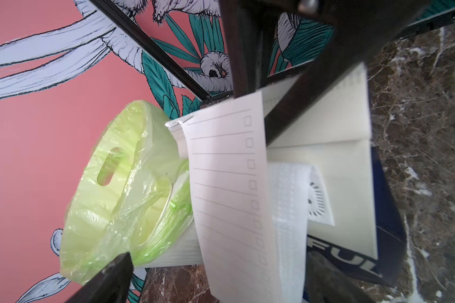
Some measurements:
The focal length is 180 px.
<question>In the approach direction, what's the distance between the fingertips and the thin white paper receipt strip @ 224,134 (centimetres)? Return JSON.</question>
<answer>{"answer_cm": 2.8}</answer>
